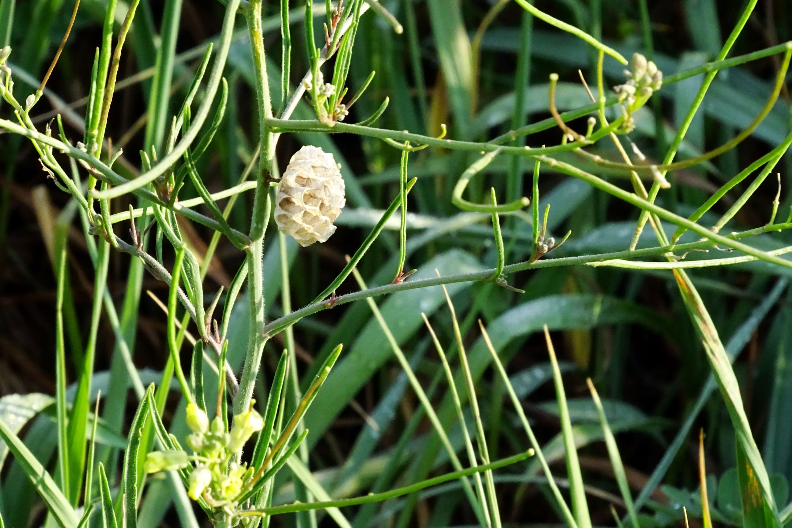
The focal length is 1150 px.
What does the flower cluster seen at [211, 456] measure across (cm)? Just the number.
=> 2.7
